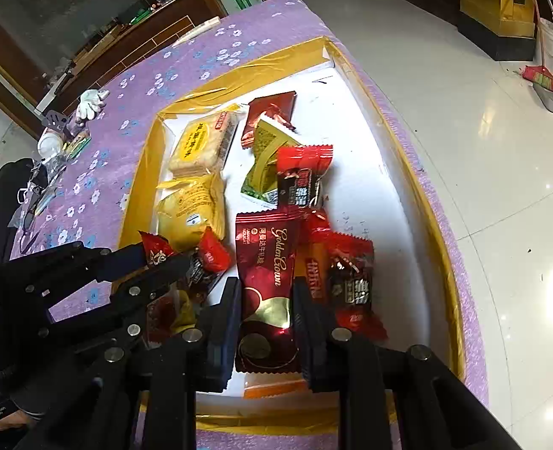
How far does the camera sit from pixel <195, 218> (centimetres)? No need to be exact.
20 centimetres or so.
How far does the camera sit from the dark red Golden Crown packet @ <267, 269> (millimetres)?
I'd estimate 122 millimetres.
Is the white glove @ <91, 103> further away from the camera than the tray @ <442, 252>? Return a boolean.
true
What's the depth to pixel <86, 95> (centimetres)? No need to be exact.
Roughly 56 centimetres from the viewpoint.
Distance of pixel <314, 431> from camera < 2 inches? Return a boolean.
false
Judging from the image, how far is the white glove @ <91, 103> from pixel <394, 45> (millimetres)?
Best guess: 1842 millimetres.
